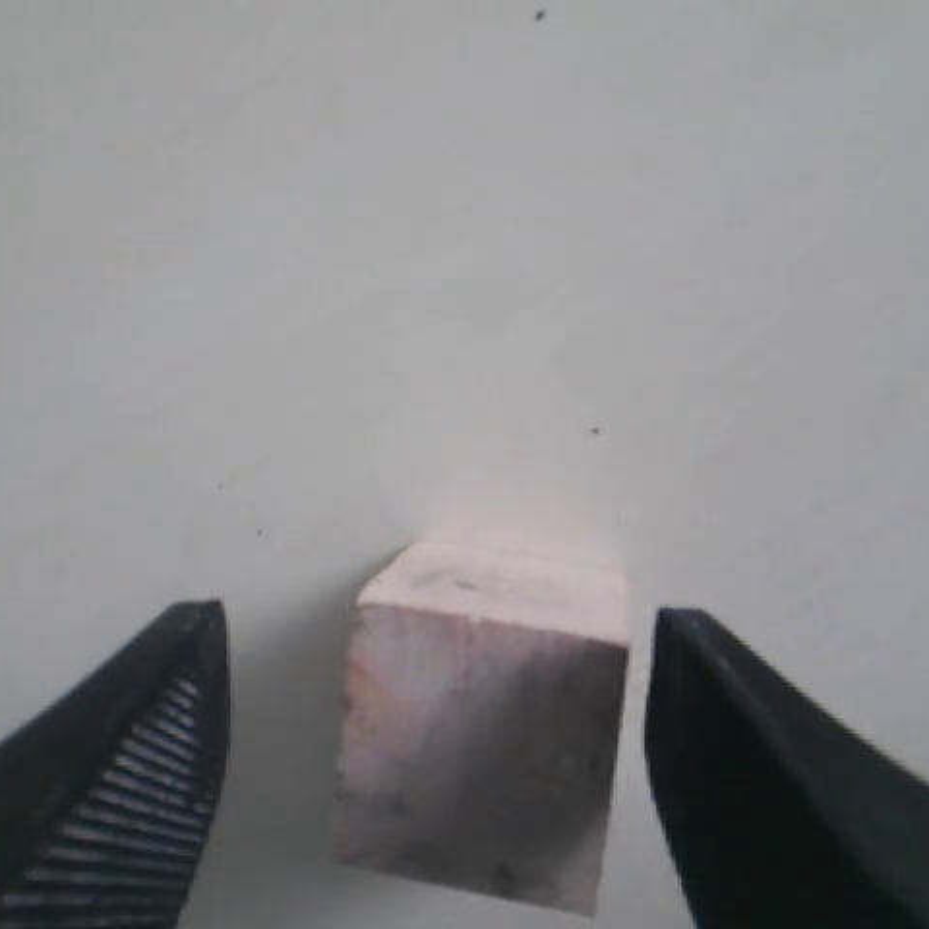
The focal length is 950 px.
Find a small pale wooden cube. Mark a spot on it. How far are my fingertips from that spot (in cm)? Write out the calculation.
Where the fingertips would meet: at (450, 675), depth ≈ 12.0 cm
Small pale wooden cube: at (486, 662), depth ≈ 12.3 cm
Forward = object depth − fingertip depth = 12.3 − 12.0 = 0.3 cm
Right of the fingertips ≈ 0.5 cm
Down from the fingertips ≈ -0.1 cm
Distance = √(forward² + right² + down²) = √(0.3² + 0.5² + (-0.1)²) = 0.6 cm
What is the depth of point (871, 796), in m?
0.077
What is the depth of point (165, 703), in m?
0.094
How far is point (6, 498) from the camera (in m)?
0.186
